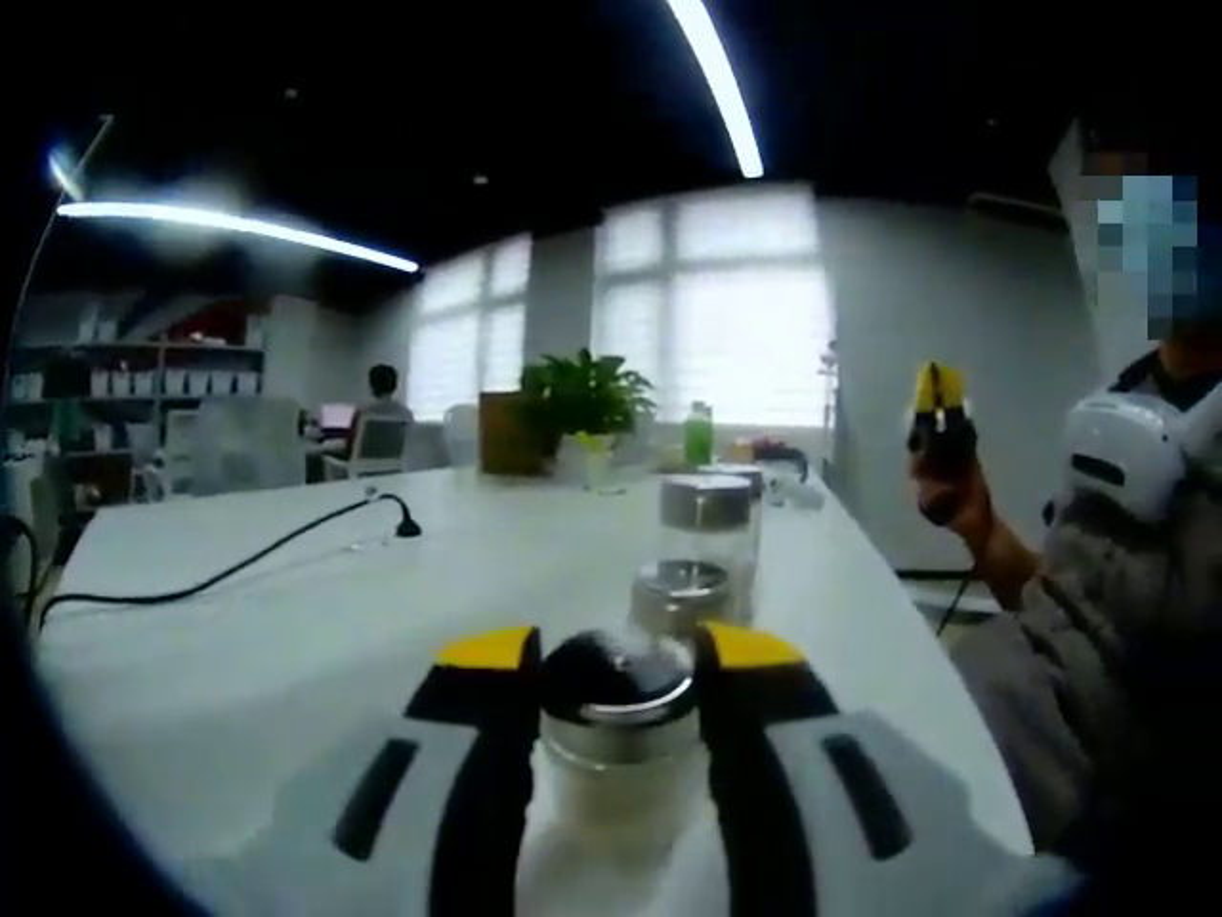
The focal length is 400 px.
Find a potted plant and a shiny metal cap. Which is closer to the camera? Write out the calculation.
Potted plant: pixel (583, 400), depth ≈ 107.0 cm
Shiny metal cap: pixel (697, 501), depth ≈ 21.6 cm
Comparison: 21.6 < 107.0
Answer: shiny metal cap
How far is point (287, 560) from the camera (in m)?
0.324
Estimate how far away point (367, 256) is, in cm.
288.8
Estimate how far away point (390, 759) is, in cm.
4.8
